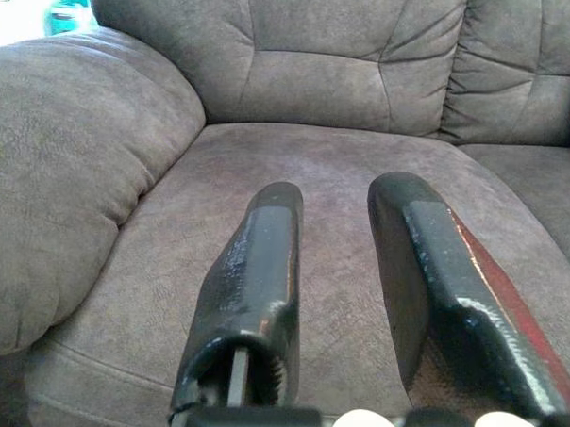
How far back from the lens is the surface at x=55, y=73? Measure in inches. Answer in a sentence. Along the camera's viewing axis, the surface at x=55, y=73 is 15.8 inches out.
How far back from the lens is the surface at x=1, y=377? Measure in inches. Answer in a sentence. Along the camera's viewing axis, the surface at x=1, y=377 is 11.4 inches out.
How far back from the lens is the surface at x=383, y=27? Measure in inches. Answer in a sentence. Along the camera's viewing axis, the surface at x=383, y=27 is 25.6 inches out.
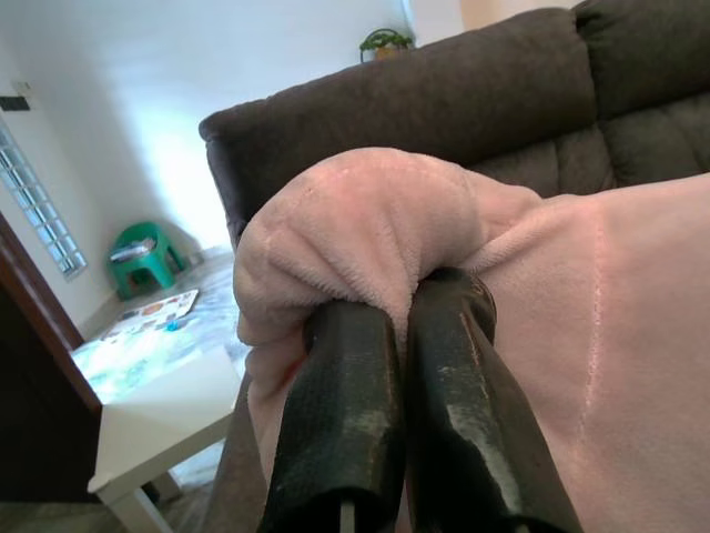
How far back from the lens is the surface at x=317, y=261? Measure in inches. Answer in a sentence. Along the camera's viewing axis, the surface at x=317, y=261 is 3.2 inches out.
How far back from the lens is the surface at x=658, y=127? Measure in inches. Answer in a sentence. Along the camera's viewing axis, the surface at x=658, y=127 is 31.4 inches out.
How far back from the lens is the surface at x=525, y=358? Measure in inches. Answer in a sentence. Along the camera's viewing axis, the surface at x=525, y=358 is 4.1 inches out.
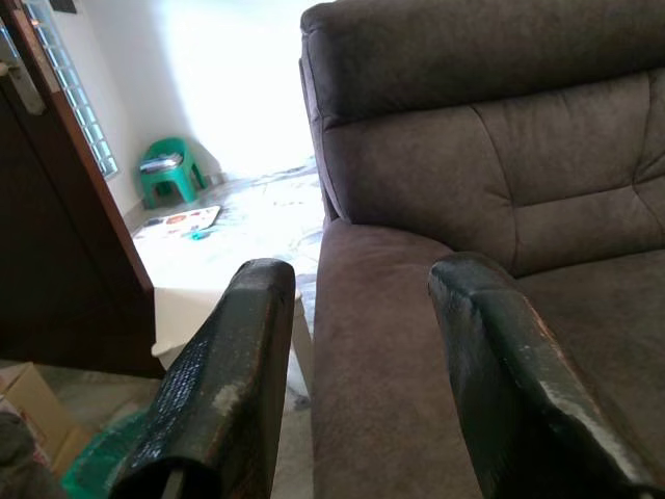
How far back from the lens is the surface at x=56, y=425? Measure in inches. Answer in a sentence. Along the camera's viewing axis, the surface at x=56, y=425 is 32.6 inches out.
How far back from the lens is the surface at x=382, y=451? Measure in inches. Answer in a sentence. Along the camera's viewing axis, the surface at x=382, y=451 is 13.2 inches out.
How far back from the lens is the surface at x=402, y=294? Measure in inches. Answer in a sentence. Along the camera's viewing axis, the surface at x=402, y=294 is 21.0 inches out.
